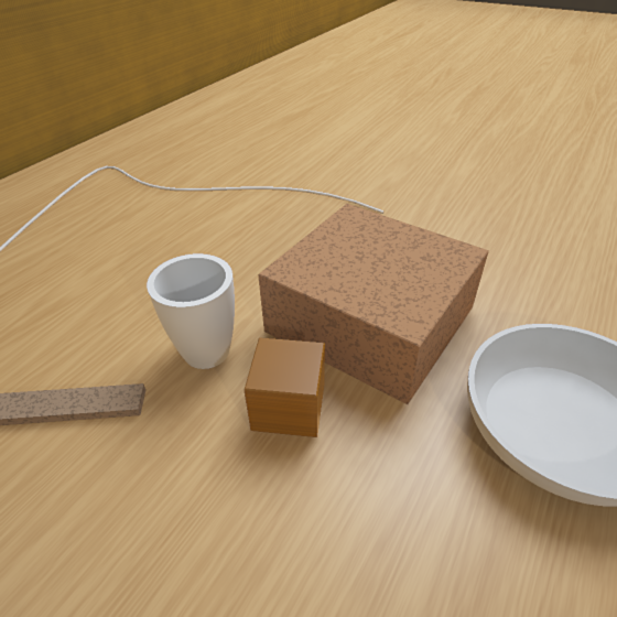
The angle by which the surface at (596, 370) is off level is 49°.
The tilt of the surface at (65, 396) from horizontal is 0°.
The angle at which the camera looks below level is 42°.
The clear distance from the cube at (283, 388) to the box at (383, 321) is 2 cm.
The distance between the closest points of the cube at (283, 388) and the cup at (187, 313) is 3 cm.
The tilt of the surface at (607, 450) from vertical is 90°.
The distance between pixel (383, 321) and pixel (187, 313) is 13 cm.
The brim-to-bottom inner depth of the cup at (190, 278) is 7 cm.
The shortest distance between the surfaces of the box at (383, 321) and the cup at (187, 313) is 2 cm.
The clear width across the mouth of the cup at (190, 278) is 5 cm.
